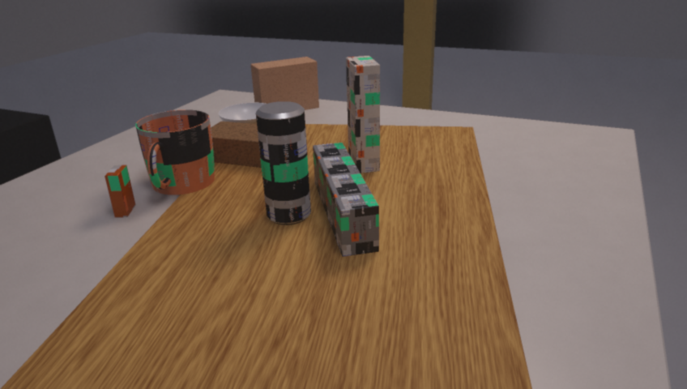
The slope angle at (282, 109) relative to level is 1 degree.
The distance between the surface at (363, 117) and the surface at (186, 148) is 0.231m.
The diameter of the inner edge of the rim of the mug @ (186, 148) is 0.091m.
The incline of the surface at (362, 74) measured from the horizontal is 90 degrees.
